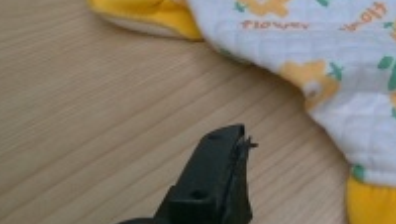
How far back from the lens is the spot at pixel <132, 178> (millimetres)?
About 185 mm
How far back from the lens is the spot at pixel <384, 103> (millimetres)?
About 169 mm
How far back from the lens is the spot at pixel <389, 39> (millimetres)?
About 185 mm
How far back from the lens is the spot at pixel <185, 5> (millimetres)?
About 233 mm
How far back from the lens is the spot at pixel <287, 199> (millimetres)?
About 168 mm
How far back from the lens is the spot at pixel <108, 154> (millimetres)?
About 194 mm
